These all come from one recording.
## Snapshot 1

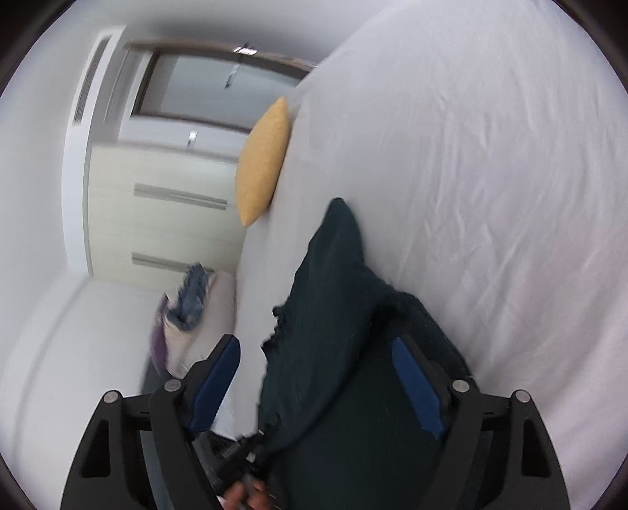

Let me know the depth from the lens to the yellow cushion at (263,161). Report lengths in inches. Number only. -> 26.2
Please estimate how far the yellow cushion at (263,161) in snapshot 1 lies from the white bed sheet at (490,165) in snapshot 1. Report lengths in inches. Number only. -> 26.0
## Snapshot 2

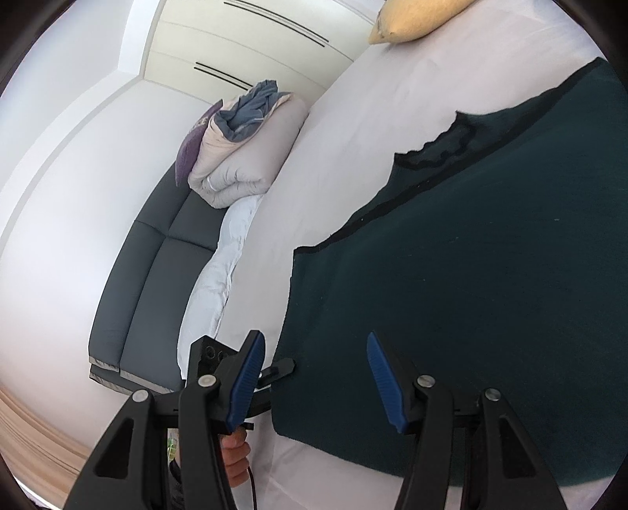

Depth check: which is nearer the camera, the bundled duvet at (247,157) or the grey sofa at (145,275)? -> bundled duvet
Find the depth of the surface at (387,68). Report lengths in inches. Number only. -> 18.9
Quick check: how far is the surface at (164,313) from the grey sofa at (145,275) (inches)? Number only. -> 10.3
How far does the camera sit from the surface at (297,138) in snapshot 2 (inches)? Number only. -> 43.7
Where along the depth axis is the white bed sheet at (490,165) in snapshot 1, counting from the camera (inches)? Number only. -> 4.8
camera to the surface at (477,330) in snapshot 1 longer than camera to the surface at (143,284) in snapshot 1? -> nope
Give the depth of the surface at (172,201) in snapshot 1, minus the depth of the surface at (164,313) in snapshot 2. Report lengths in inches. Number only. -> 30.3
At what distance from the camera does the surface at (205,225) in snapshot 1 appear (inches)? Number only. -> 86.4
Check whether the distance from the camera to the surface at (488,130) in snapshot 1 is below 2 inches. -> nope
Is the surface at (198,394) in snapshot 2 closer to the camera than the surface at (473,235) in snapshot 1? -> yep
